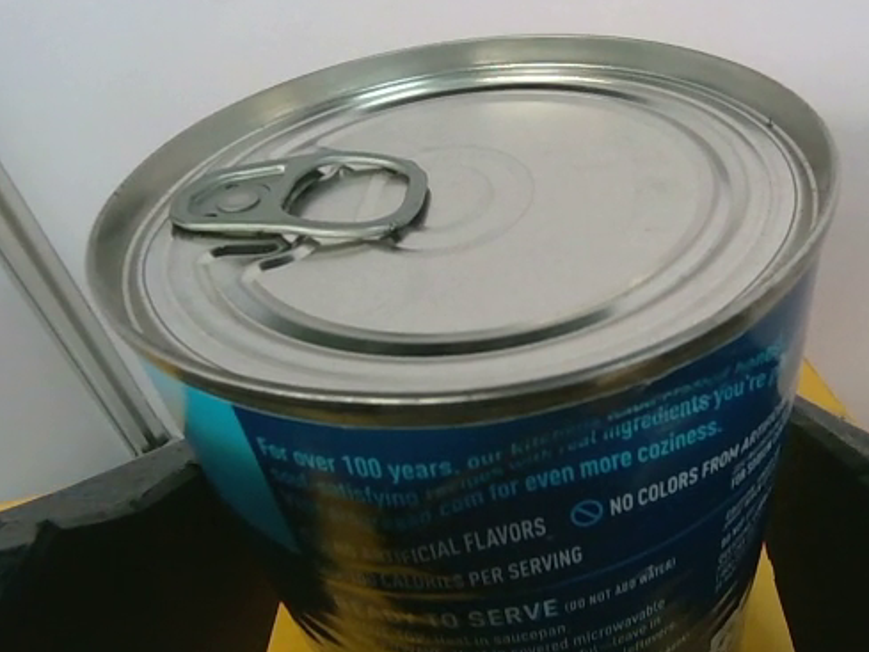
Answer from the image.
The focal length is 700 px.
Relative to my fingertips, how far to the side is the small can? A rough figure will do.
11 mm to the left
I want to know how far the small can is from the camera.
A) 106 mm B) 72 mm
B)
